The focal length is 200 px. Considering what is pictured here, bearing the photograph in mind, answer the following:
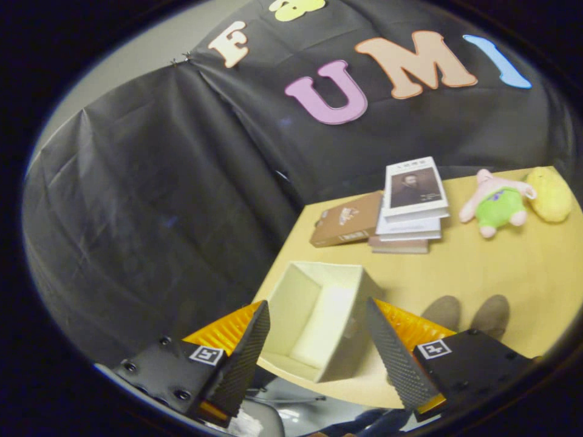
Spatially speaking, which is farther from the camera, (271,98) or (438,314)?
(271,98)

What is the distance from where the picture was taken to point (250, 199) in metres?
1.02

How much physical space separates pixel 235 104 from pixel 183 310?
3.756ft

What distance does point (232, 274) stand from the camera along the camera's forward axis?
0.83 meters

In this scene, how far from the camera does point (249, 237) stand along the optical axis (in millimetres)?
944

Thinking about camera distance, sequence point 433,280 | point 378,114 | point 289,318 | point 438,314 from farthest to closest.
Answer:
point 378,114 → point 289,318 → point 433,280 → point 438,314

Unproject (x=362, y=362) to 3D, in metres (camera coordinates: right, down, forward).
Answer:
(0.136, 0.347, 0.292)

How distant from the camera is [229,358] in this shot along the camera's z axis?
2.55 inches

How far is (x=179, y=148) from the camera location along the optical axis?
29.98 inches

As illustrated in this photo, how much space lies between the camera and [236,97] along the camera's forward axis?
858 mm

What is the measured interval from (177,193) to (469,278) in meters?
1.02

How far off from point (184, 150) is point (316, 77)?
0.68 meters

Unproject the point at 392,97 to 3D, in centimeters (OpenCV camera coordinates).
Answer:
(35.6, -53.9, 54.9)

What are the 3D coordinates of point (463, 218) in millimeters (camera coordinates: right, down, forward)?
(448, -7, 383)

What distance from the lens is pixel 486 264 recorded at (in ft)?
0.89

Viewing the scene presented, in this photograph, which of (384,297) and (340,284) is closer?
(384,297)

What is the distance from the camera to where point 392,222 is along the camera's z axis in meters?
0.47

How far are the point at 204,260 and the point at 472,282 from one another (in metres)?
0.91

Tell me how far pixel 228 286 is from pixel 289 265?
1.597ft

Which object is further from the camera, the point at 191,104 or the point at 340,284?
the point at 191,104

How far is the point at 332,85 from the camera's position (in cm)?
63.7

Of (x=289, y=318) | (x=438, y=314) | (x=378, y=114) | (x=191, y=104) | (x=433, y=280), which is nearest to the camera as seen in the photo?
(x=438, y=314)

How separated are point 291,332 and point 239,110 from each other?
3.730ft
